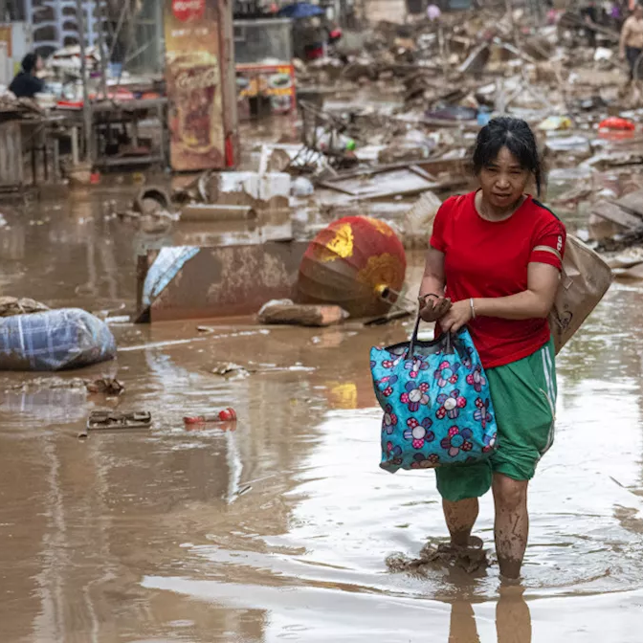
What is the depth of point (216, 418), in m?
7.316
